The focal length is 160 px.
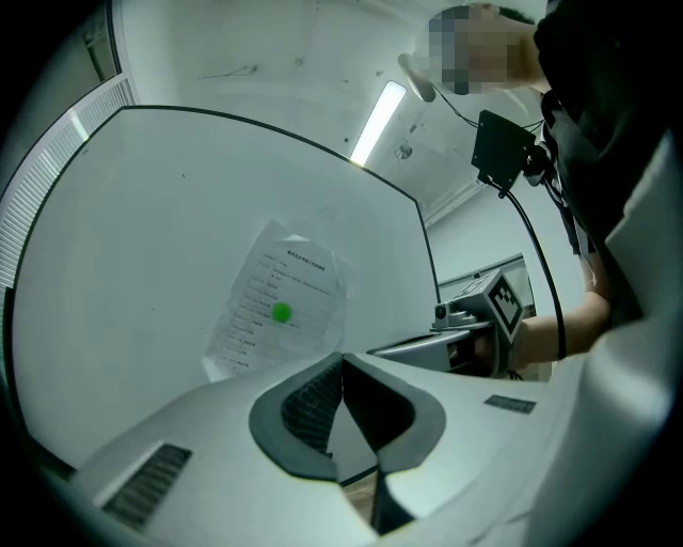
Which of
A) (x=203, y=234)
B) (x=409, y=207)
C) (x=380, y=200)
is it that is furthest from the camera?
(x=409, y=207)

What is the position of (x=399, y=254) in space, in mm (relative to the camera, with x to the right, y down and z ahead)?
(172, -49, 458)

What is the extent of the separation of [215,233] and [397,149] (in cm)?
202.3

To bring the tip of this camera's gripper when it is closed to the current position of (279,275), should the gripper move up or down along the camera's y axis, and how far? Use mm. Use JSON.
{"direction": "up", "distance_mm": 47}

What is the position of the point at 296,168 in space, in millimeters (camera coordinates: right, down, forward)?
(-113, -259, 357)

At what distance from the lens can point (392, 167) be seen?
2.29 m

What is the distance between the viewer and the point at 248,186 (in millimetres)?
281

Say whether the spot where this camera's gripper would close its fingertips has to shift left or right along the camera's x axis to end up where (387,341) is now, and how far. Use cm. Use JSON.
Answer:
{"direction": "right", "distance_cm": 10.0}

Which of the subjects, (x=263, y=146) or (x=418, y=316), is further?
(x=418, y=316)

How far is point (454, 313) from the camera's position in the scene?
177mm

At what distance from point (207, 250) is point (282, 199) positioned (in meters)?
0.18

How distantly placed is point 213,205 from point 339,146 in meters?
2.65

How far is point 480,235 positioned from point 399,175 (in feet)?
5.41

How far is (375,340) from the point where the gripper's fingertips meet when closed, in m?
0.25

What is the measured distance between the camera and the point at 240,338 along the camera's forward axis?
20.9 cm

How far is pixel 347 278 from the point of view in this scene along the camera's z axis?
338 millimetres

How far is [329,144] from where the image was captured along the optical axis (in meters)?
2.13

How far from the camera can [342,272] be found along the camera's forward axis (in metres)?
0.34

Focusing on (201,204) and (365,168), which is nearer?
(201,204)

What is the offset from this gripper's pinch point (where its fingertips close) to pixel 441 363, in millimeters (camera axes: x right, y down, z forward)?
(86, 34, 15)

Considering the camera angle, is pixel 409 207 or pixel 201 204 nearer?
pixel 201 204

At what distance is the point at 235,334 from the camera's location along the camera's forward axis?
0.21m

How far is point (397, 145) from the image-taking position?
1.49 meters

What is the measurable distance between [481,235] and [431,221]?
2.894ft

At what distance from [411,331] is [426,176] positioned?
292.7 centimetres

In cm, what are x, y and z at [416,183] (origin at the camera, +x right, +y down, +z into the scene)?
(132.4, -154.6, 247.0)

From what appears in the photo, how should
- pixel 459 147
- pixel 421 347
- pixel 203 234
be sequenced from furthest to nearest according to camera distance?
pixel 459 147, pixel 203 234, pixel 421 347
